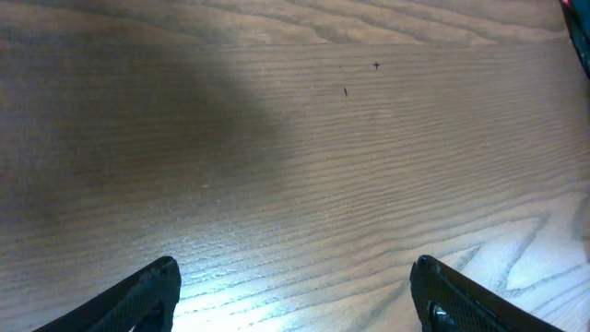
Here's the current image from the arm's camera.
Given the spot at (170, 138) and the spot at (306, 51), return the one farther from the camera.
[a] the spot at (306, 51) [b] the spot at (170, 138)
[a] the spot at (306, 51)
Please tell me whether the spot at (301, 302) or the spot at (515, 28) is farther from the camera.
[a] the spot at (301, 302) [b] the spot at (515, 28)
[b] the spot at (515, 28)
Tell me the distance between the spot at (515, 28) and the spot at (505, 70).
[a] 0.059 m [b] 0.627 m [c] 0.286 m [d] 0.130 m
[a] 0.059 m
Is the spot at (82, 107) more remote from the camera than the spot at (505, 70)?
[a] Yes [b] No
[b] No
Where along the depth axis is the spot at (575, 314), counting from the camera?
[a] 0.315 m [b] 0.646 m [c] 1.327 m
[a] 0.315 m
